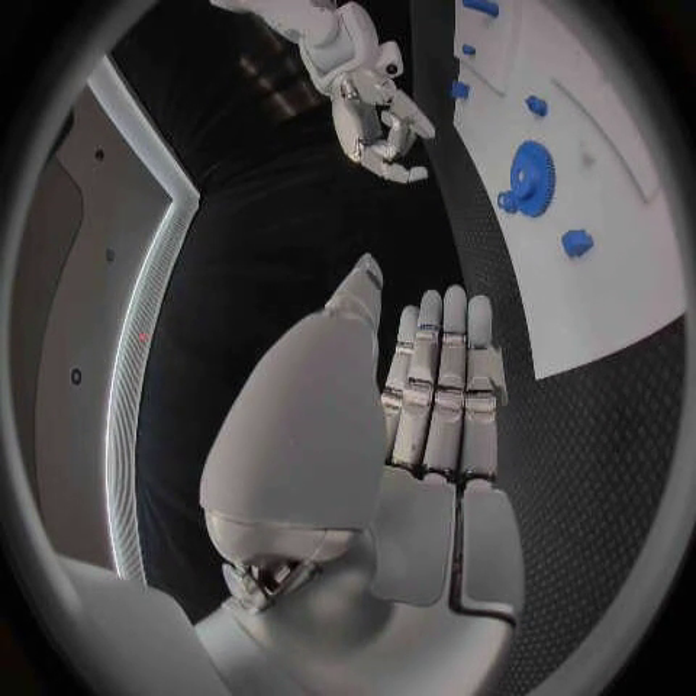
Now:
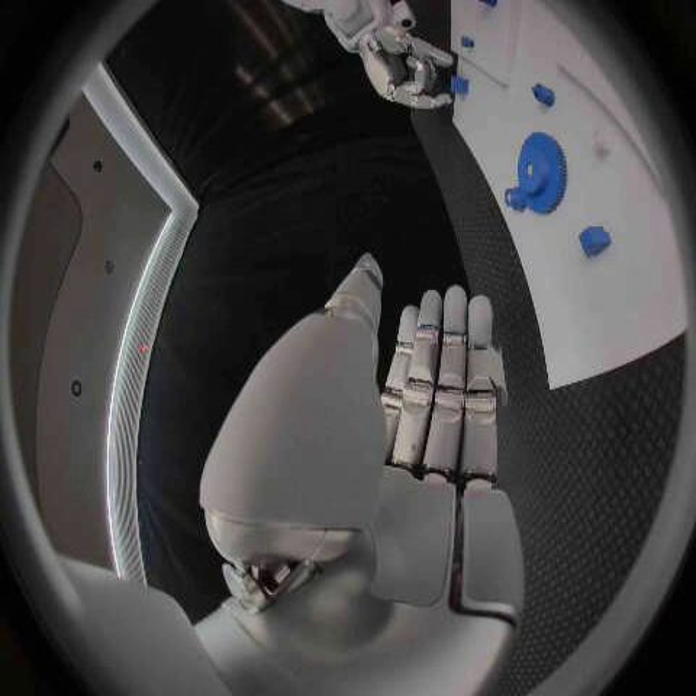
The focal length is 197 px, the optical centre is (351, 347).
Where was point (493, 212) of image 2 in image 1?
[489, 213]
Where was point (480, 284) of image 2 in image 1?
[479, 284]
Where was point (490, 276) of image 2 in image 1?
[487, 275]
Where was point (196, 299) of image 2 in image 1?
[196, 289]
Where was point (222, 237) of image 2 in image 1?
[223, 228]
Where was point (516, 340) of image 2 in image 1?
[507, 334]
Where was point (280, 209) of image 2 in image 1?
[281, 202]
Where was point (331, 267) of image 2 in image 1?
[331, 261]
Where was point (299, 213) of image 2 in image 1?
[300, 207]
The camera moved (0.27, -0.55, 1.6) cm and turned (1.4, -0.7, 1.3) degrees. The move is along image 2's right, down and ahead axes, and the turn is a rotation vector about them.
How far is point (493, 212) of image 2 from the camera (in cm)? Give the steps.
Same point in image 1: (489, 213)
Lens distortion: too large to triangulate
Estimated depth ~ 20.6 cm
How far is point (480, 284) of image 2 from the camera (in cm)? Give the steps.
Same point in image 1: (479, 284)
Lens distortion: too large to triangulate
Estimated depth ~ 28.6 cm
